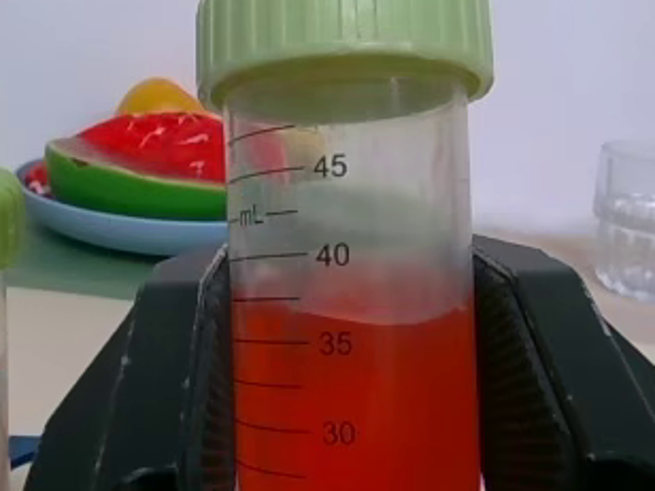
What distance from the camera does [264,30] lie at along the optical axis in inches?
3.33

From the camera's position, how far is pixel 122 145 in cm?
51.1

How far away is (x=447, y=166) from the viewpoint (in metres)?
0.091

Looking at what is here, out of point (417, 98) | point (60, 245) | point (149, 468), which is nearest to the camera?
point (149, 468)

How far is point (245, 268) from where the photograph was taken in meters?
0.097

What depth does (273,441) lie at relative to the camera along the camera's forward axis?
0.094m

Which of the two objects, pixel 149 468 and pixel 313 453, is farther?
pixel 313 453

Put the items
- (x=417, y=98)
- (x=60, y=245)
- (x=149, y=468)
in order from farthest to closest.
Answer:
1. (x=60, y=245)
2. (x=417, y=98)
3. (x=149, y=468)

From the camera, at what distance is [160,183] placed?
1.470 ft

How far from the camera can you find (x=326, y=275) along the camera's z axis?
89mm

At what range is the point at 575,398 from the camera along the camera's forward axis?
2.77 inches

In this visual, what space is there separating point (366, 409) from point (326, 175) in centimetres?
2.5

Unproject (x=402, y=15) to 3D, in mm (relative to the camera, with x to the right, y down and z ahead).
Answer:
(7, -22, 84)

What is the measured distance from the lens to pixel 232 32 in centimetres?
8.8

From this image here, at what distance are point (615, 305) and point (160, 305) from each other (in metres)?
0.459

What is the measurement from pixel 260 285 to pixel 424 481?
28mm

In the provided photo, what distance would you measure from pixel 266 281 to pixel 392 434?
0.021 m

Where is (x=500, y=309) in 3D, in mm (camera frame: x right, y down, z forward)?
(18, 7, 88)

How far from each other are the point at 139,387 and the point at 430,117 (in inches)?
1.61

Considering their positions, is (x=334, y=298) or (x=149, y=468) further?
(x=334, y=298)

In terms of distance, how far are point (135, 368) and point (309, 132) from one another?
30 millimetres

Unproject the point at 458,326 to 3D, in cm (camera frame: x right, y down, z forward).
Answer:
(1.4, 0.9, 9.3)

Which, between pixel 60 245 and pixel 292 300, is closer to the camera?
pixel 292 300
